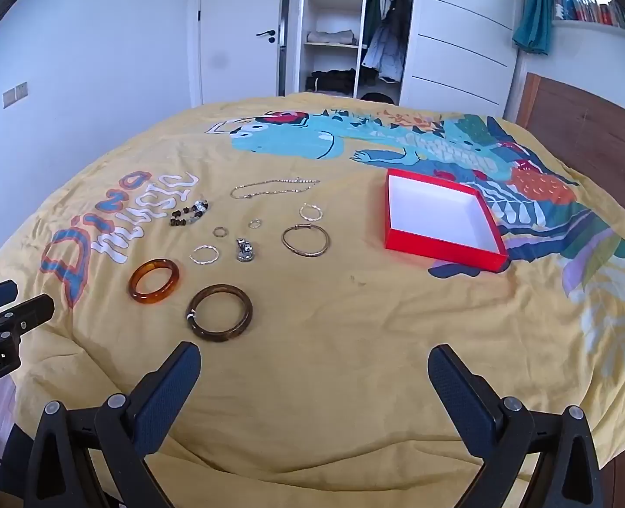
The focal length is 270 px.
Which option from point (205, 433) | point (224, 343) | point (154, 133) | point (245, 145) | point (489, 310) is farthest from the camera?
point (154, 133)

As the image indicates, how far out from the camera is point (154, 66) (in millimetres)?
1480

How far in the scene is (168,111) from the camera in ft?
6.12

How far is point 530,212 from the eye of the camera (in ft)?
1.64

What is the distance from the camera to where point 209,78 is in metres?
1.95

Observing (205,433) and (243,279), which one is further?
(243,279)

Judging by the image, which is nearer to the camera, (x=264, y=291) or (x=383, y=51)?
(x=264, y=291)

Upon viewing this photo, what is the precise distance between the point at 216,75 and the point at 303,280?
243.6 centimetres

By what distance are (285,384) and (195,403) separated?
0.09 m

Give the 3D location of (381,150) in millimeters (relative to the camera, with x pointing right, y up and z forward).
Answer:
(189, 285, 681)

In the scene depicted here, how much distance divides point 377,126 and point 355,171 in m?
0.44

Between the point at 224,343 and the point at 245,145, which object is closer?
the point at 224,343

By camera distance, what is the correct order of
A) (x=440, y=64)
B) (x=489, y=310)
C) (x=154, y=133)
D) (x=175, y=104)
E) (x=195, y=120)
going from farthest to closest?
(x=175, y=104) → (x=440, y=64) → (x=195, y=120) → (x=154, y=133) → (x=489, y=310)

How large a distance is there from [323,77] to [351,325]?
1.82 m

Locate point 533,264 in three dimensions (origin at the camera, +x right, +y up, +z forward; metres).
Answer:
(0.403, -0.013, 0.367)

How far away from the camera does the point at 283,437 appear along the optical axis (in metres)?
0.20

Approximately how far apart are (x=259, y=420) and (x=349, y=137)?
76.0 centimetres

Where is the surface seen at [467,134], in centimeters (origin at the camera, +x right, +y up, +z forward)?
(67.8, 53.2, 95.0)

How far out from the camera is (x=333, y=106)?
1.06 metres

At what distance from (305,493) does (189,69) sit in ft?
9.36

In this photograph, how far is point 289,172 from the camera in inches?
21.70

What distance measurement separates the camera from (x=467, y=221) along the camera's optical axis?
0.45m

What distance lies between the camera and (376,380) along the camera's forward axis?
240 mm
